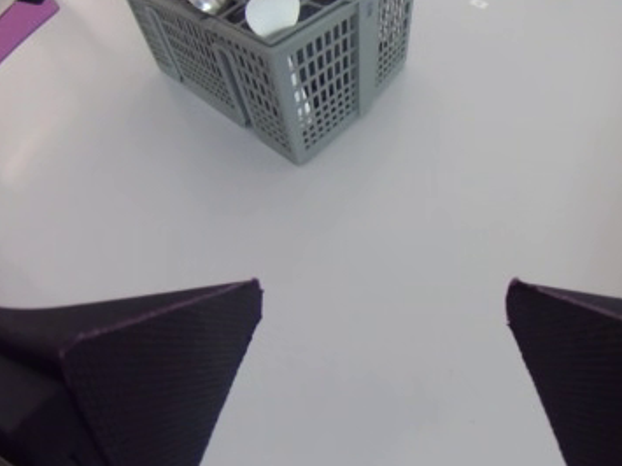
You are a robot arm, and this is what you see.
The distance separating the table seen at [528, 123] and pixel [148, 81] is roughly 14.3 in.
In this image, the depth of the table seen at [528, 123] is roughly 11.3 in.
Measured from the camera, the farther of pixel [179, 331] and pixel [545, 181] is pixel [545, 181].
